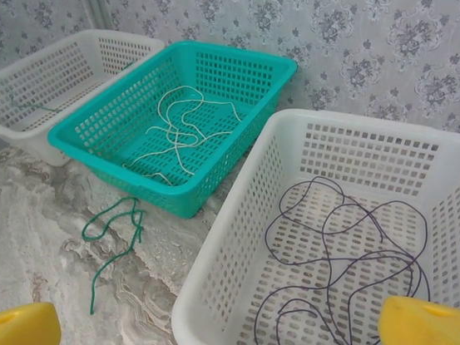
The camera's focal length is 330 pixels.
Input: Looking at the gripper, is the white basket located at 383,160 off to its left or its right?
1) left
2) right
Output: 2) right
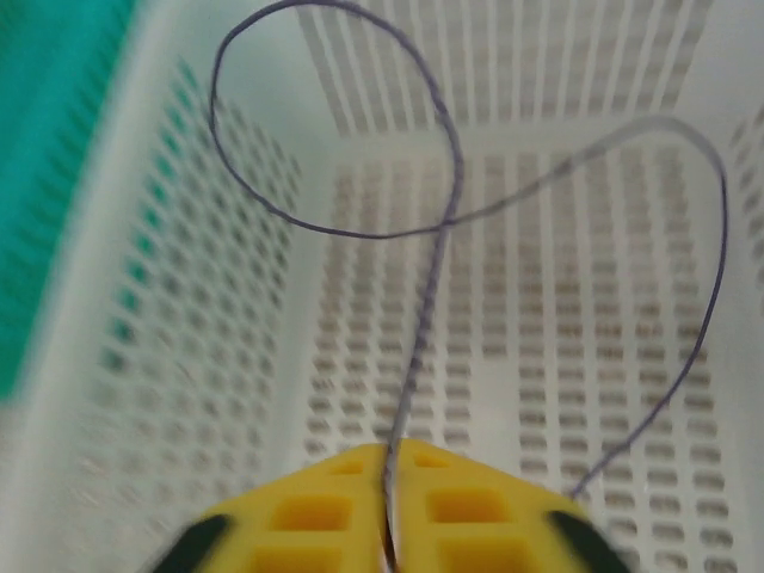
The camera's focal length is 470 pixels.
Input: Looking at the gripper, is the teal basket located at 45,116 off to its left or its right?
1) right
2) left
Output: 2) left
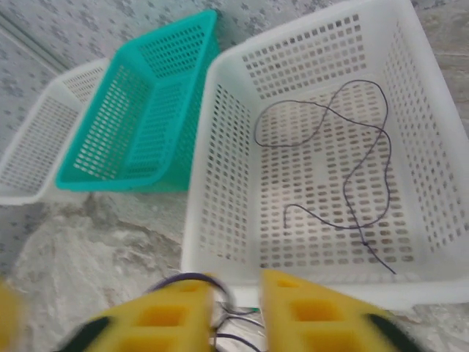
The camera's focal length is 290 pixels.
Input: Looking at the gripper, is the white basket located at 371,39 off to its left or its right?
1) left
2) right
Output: 2) right
